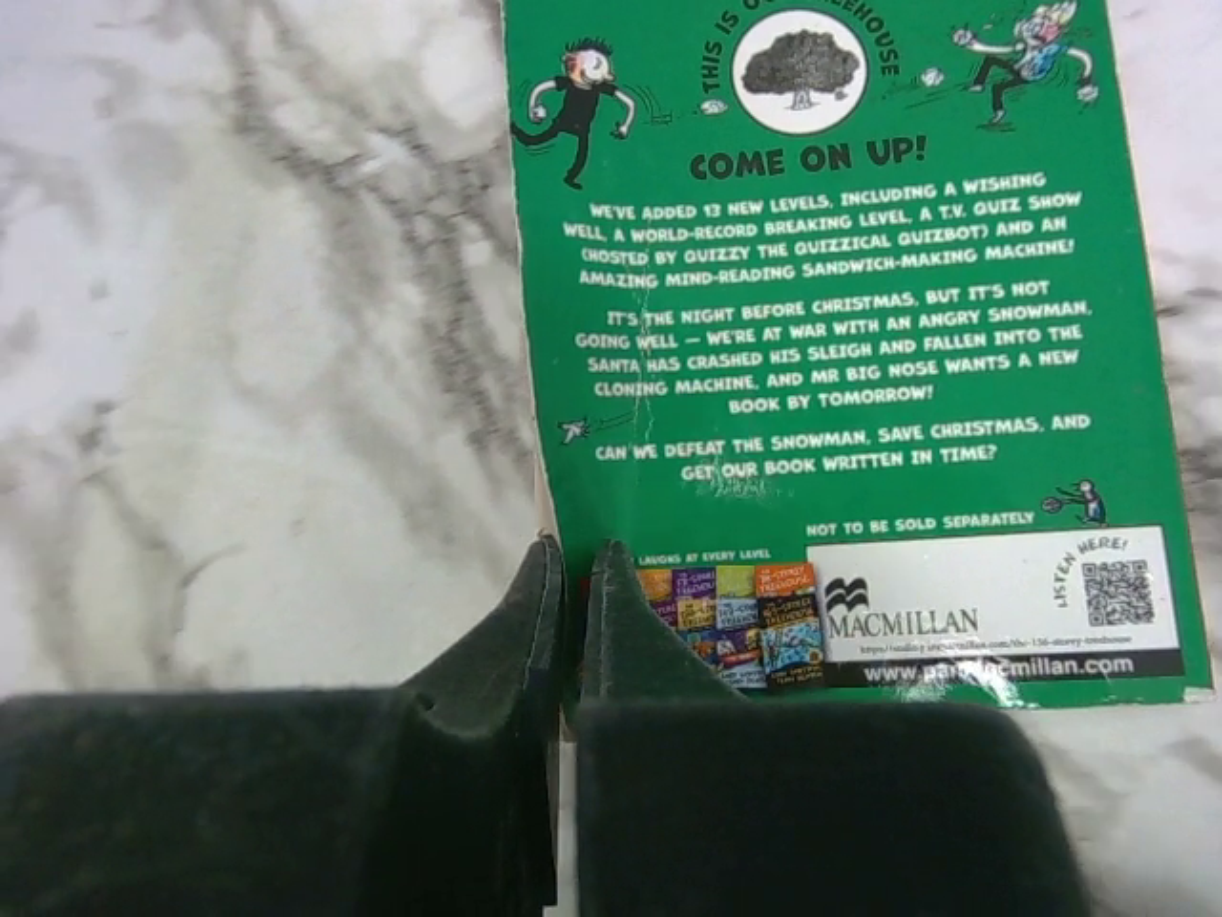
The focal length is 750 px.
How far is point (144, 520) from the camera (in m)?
0.19
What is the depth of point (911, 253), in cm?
15.6
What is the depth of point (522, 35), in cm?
16.6
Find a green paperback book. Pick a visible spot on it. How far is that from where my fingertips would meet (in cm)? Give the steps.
Where the fingertips would meet: at (587, 562), depth ~ 14.9 cm
Green paperback book: at (821, 287), depth ~ 15.7 cm
Forward = object depth - fingertip depth = 15.7 - 14.9 = 0.8 cm
Right of the fingertips ~ 4.9 cm
Down from the fingertips ~ -5.6 cm
Distance = sqrt(forward**2 + right**2 + down**2) = sqrt(0.8**2 + 4.9**2 + (-5.6)**2) = 7.5 cm
